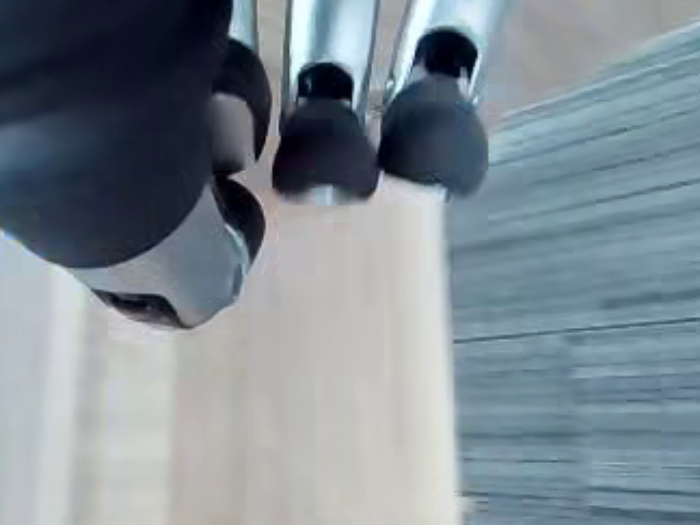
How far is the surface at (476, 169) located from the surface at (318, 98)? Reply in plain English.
The distance is about 3.4cm.
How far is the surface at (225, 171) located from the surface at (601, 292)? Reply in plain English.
The distance is about 59.8cm.
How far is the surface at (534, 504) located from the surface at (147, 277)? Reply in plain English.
The distance is about 63.9cm.
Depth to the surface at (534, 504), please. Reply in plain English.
Around 65.3cm.
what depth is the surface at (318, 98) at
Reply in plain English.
Roughly 13.1cm.
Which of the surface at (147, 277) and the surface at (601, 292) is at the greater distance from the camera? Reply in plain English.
The surface at (601, 292) lies farther out.
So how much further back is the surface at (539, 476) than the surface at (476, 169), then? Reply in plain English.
Roughly 52.9cm.
